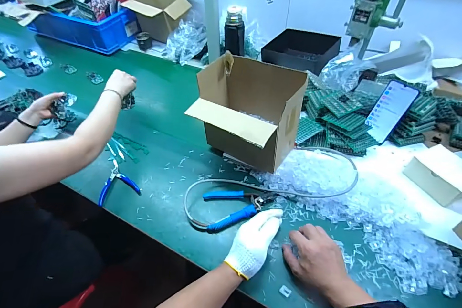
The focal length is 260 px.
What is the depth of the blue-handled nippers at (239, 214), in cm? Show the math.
Opposite edges: (204, 200), (275, 195)
True size across the line of sight ≈ 17.9 cm
Size in the image = √((275 − 204)² + (200 − 195)²) = 71 px
Depth = focal length × true size / size in the image = 260 × 17.9 / 71 = 65.5 cm
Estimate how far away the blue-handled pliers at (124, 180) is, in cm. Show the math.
Opposite edges: (97, 204), (140, 190)
True size across the line of sight ≈ 12.7 cm
Size in the image = √((140 − 97)² + (204 − 190)²) = 45 px
Depth = focal length × true size / size in the image = 260 × 12.7 / 45 = 73.4 cm
